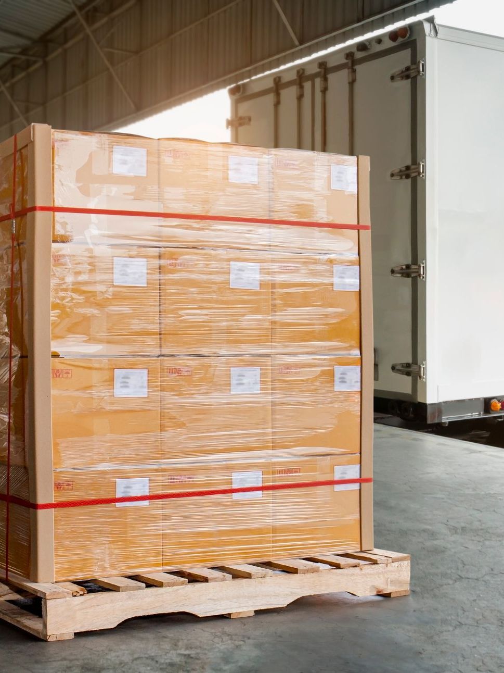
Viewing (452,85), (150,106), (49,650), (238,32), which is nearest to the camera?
(49,650)

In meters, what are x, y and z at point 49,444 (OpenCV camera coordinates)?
(-0.75, 0.40, 3.06)

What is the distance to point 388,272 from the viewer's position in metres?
6.17

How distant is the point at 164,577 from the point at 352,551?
0.86 meters

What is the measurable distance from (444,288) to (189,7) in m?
10.1

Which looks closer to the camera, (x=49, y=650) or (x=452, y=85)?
(x=49, y=650)

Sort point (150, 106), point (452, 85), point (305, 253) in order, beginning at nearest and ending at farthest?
1. point (305, 253)
2. point (452, 85)
3. point (150, 106)

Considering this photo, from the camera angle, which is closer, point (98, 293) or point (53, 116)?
point (98, 293)

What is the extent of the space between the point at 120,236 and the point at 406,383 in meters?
3.26

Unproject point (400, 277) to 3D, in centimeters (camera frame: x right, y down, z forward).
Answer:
(108, -43, 604)

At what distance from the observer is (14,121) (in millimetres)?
22000

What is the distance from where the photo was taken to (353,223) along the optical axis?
3.59 metres

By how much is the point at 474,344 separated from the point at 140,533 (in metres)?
3.53

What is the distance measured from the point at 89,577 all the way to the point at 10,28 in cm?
1816

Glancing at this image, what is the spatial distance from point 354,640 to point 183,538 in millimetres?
765

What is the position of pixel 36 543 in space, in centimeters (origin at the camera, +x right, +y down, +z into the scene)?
(-79, 76, 306)

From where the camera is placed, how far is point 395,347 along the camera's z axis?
6.07 metres

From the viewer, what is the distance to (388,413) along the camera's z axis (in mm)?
6172

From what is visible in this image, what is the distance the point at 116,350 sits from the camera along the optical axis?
3.18 m

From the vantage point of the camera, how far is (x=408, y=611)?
3.29 m

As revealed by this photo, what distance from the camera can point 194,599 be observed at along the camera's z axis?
123 inches

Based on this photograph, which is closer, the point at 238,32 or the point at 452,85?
the point at 452,85

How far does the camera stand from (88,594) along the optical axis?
298cm
